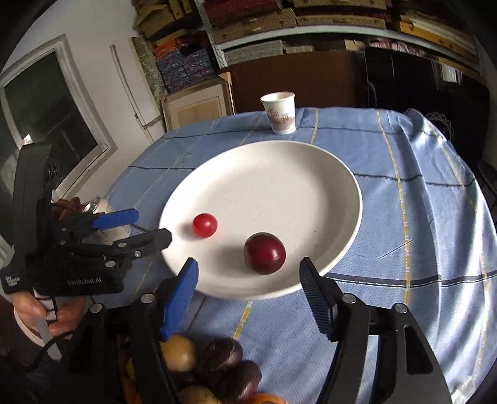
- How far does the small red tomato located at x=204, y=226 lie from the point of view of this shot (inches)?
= 8.8
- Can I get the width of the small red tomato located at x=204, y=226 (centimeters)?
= 3.2
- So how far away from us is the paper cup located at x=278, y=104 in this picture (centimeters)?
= 33.7
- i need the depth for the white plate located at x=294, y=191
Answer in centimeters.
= 25.7
